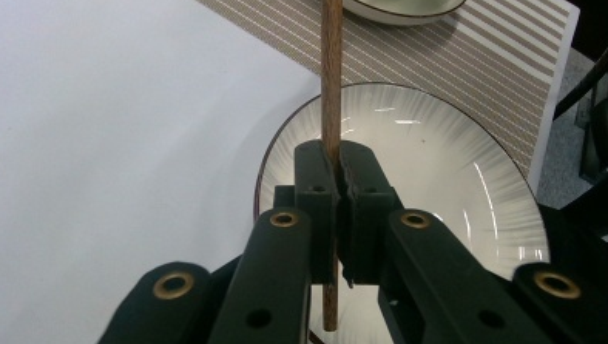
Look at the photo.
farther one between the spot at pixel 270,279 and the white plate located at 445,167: white plate located at 445,167
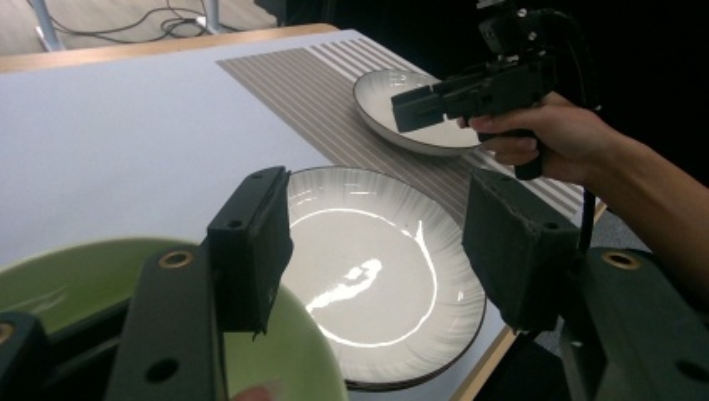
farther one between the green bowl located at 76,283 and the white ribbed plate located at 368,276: white ribbed plate
